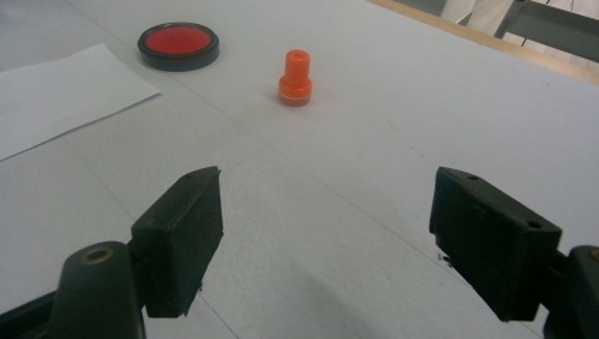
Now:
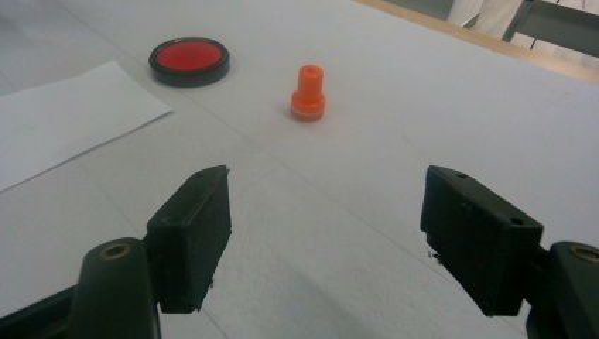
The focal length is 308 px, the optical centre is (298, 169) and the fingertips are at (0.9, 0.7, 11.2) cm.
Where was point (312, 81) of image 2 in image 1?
[299, 65]
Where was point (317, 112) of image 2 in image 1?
[304, 96]
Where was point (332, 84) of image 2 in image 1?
[320, 69]
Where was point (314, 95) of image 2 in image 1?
[301, 79]
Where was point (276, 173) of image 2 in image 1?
[262, 154]
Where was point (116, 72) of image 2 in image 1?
[104, 55]
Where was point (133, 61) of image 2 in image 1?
[122, 44]
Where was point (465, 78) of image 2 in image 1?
[453, 69]
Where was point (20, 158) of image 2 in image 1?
[5, 135]
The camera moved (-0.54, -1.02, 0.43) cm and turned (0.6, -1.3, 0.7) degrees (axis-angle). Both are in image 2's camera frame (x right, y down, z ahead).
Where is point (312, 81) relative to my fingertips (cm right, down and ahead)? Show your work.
Same point in image 1: (299, 65)
Lens distortion: small
With the camera's turn undone = (299, 65) rotated by (-0.6, 1.3, -0.7) degrees = (305, 69)
Parallax in y = 69 − 81 = -12 px
Pixels from centre = 69 − 169 = -100 px
Depth = (focal length × move down − pixels from centre × move ahead) / parallax = (308 × (-1.02) − (-100) × 0.43) / (-12) = (-314.16 − (-43)) / (-12) = -271.16 / (-12) = 22.6 cm
Right of the camera = (x − centre x) × depth / focal length = (312 − 298) × 22.6 / 308 = 1.0 cm
Down from the camera = (y − centre y) × depth / focal length = (81 − 169) × 22.6 / 308 = -6.5 cm
Offset = (right, down, depth) − fingertips = (1.0, -6.5, 22.6) − (0.9, 0.7, 11.2) = (0.1, -7.2, 11.4) cm
Would the fingertips close on that exact spot? no
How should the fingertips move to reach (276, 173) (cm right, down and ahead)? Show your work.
Same point in image 1: (262, 154)
Lens distortion: small
With the camera's turn undone = (262, 154) rotated by (-0.6, 1.3, -0.7) degrees = (269, 158)
Parallax in y = 158 − 173 = -15 px
Pixels from centre = 158 − 169 = -11 px
Depth = (focal length × move down − pixels from centre × move ahead) / parallax = (308 × (-1.02) − (-11) × 0.43) / (-15) = (-314.16 − (-4.73)) / (-15) = -309.43 / (-15) = 20.6 cm
Right of the camera = (x − centre x) × depth / focal length = (276 − 298) × 20.6 / 308 = -1.5 cm
Down from the camera = (y − centre y) × depth / focal length = (173 − 169) × 20.6 / 308 = 0.3 cm
Offset = (right, down, depth) − fingertips = (-1.5, 0.3, 20.6) − (0.9, 0.7, 11.2) = (-2.4, -0.4, 9.4) cm
Would the fingertips close on that exact spot? no
